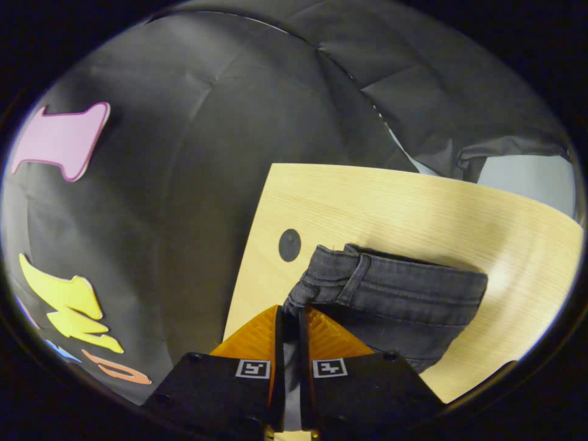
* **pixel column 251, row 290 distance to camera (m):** 0.394
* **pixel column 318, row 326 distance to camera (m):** 0.106
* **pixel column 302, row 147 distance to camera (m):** 0.449
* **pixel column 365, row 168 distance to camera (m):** 0.231
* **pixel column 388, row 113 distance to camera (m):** 0.568
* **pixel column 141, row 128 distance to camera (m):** 0.238
